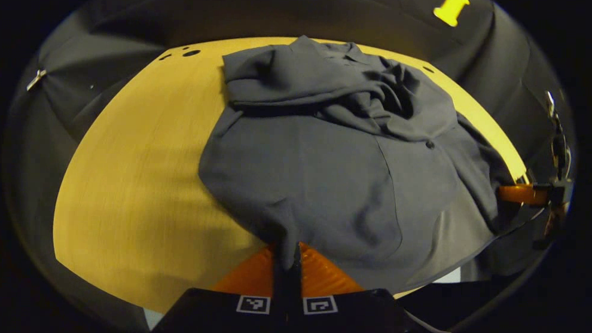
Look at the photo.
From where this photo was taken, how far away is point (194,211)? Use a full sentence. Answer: Point (194,211) is at a depth of 159 mm.
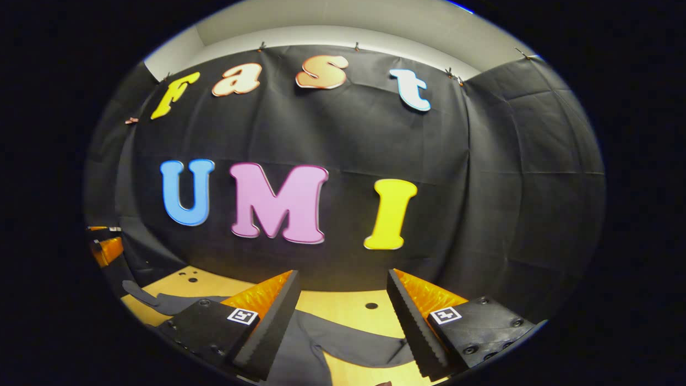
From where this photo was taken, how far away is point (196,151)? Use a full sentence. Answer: Point (196,151) is at a depth of 507 mm.
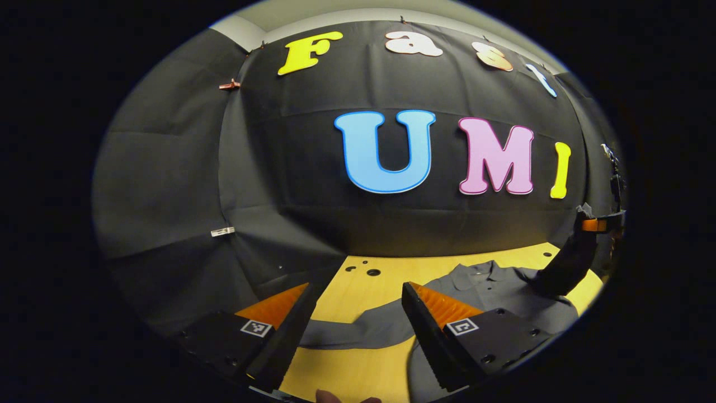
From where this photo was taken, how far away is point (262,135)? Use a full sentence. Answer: Point (262,135) is at a depth of 575 mm.
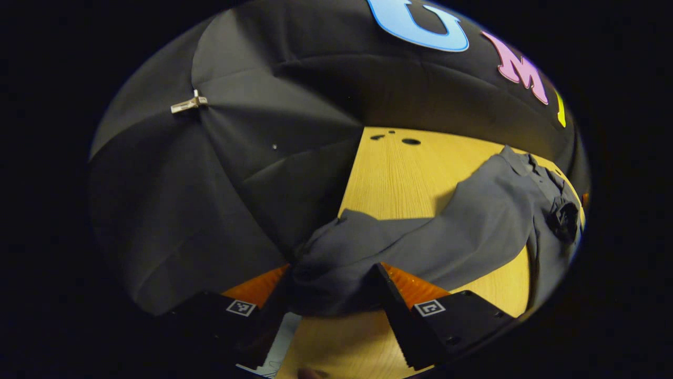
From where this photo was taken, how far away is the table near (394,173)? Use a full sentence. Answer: The table near (394,173) is at a depth of 290 mm.
